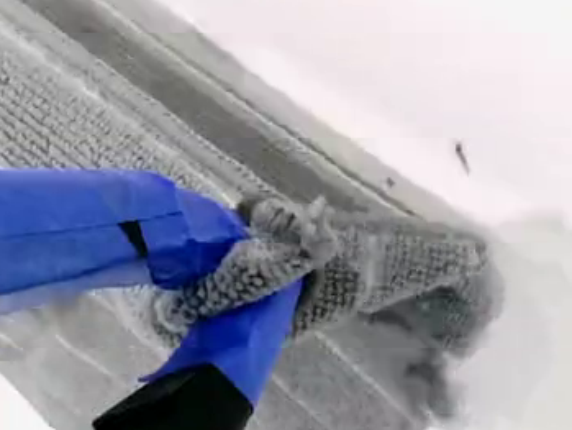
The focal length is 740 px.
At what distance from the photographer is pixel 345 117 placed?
19.6 centimetres

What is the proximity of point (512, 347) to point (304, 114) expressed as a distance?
85 millimetres

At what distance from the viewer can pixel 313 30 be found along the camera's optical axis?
19.1cm

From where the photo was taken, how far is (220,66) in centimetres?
20.9

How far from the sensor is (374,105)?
0.191 meters

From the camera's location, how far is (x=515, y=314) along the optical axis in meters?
0.193

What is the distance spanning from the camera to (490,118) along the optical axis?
17.7 centimetres

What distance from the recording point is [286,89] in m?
0.202

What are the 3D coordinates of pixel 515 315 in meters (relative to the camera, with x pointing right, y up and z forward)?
(0.061, -0.027, 0.193)

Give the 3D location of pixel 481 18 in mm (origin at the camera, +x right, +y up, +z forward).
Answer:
(46, 46, 169)

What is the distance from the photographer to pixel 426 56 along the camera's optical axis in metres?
0.179

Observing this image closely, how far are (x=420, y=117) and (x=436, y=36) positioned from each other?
2.1cm

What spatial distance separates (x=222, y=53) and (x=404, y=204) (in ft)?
0.216

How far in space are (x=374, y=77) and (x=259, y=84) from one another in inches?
1.37

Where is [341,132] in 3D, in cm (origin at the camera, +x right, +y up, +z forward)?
(1.5, 2.2, 19.8)

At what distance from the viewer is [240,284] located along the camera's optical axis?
12.1cm

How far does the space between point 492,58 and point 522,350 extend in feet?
0.259

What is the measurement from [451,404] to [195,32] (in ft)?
0.427
